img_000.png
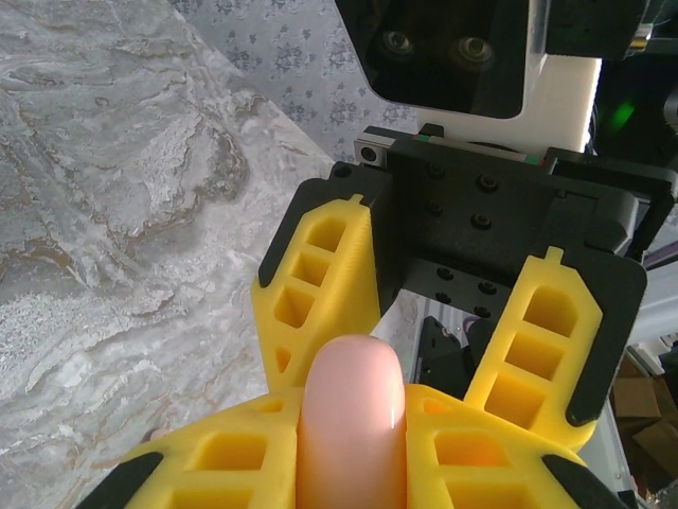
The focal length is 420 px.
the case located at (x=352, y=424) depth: 2.7 inches
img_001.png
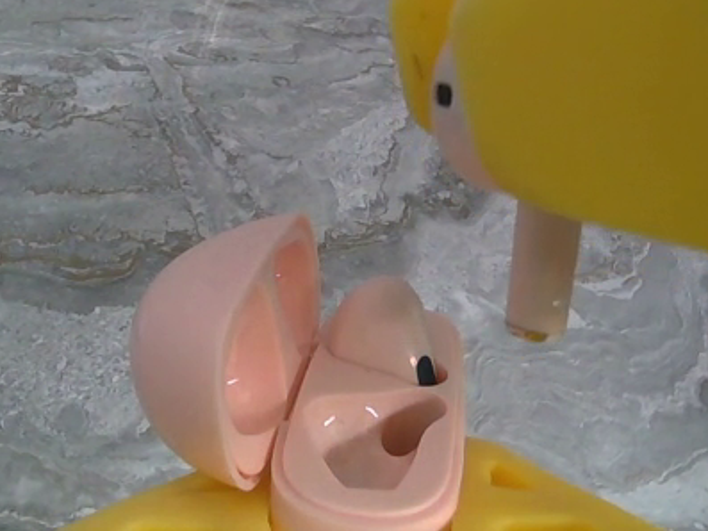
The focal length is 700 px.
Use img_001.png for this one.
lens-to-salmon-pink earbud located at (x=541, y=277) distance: 2.6 inches
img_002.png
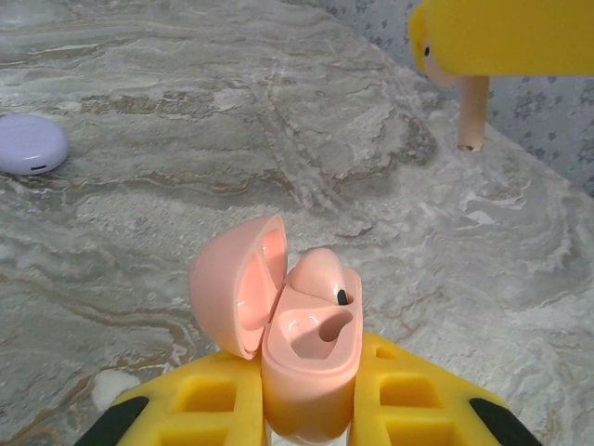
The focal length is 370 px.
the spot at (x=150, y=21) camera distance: 17.0 inches
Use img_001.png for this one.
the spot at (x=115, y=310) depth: 11.5 inches
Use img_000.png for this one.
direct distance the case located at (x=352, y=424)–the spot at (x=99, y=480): 10.2 inches
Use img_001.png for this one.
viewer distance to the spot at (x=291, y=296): 3.7 inches
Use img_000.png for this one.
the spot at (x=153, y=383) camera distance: 11.8 inches
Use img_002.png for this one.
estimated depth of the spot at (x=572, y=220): 17.6 inches
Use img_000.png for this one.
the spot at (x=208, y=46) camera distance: 22.2 inches
